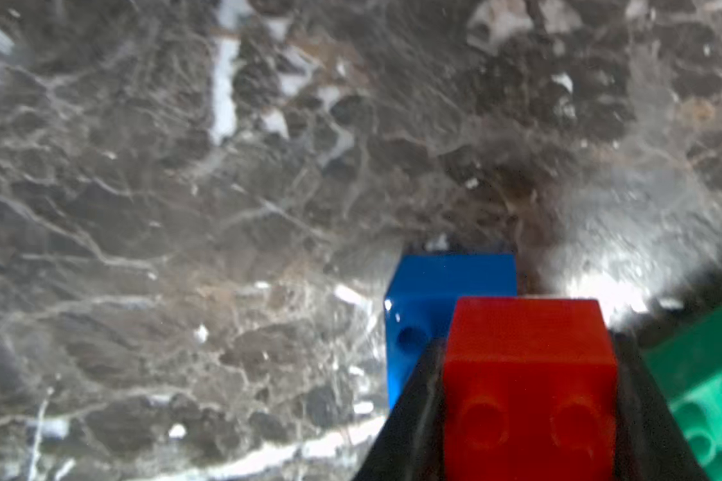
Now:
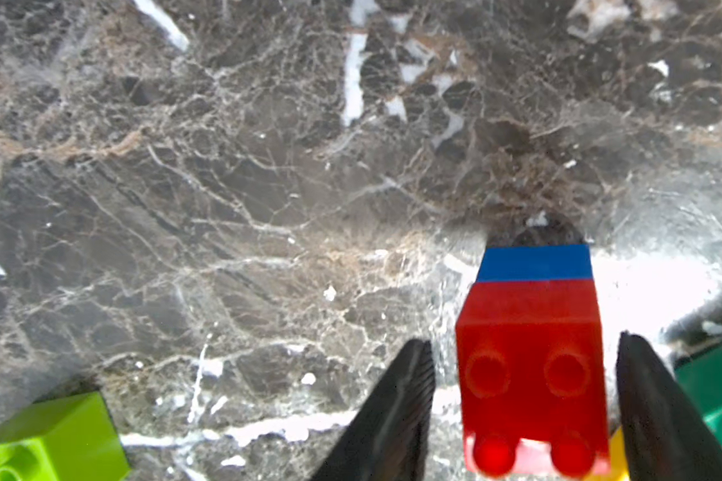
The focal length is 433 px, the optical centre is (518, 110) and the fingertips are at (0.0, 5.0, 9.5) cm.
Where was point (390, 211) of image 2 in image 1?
[270, 239]
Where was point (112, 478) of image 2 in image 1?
out of view
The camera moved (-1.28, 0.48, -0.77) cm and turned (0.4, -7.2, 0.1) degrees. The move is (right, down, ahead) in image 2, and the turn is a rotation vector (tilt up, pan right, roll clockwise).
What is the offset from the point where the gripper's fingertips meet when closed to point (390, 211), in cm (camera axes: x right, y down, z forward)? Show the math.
Same point in image 1: (270, 239)
Lens distortion: small
Corrected for the turn = (270, 239) rotated by (-0.4, 7.2, -0.1) degrees = (338, 235)
Disparity in x = 338 − 390 = -52 px
Pixels from centre = 338 − 518 = -180 px
Depth = (focal length × move right − pixels from centre × move ahead) ÷ disparity = (433 × (-1.28) − (-180) × (-0.77)) ÷ (-52) = (-554.24 − 138.6) ÷ (-52) = -692.84 ÷ (-52) = 13.3 cm
Right of the camera ≈ -3.9 cm
Down from the camera ≈ 2.9 cm
Offset = (right, down, depth) − fingertips = (-3.9, 2.9, 13.3) − (0.0, 5.0, 9.5) = (-3.9, -2.1, 3.8) cm
Between the fingers? no
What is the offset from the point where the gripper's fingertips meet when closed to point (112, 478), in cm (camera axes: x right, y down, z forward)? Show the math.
Same point in image 1: out of view, so can't triangulate
Depth ≈ 15.2 cm
Right of the camera ≈ -14.3 cm
Down from the camera ≈ 12.2 cm
Offset = (right, down, depth) − fingertips = (-14.3, 12.2, 15.2) − (0.0, 5.0, 9.5) = (-14.3, 7.2, 5.7) cm
Between the fingers? no
